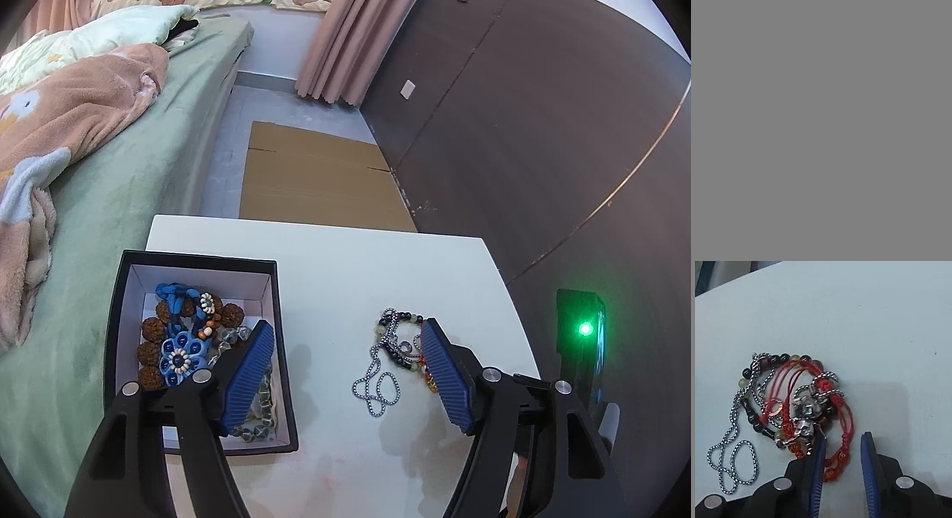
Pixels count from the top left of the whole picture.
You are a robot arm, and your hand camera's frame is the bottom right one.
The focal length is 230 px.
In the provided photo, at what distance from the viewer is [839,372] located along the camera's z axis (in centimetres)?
14.6

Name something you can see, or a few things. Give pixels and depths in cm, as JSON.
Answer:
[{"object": "white table", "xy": [917, 318], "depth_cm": 14.2}]

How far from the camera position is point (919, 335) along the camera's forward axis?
13.9cm

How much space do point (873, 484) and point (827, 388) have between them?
6.8 centimetres

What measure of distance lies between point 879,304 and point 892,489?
12.5cm

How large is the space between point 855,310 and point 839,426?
8.2cm

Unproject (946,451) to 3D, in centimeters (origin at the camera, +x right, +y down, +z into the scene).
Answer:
(6.9, 3.6, 11.5)

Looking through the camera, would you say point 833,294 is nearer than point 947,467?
No

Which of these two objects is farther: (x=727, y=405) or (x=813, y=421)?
(x=727, y=405)

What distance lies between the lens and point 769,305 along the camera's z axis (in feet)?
0.586

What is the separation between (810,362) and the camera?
0.483 feet

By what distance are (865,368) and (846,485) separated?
0.072 metres

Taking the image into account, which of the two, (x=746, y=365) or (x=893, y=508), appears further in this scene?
(x=746, y=365)

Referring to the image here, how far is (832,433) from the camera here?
0.445ft

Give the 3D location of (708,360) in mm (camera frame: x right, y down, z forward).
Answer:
(-98, -23, 178)

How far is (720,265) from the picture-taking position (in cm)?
52.9

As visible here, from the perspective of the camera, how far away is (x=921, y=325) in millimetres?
140

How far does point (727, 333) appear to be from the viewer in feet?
0.595
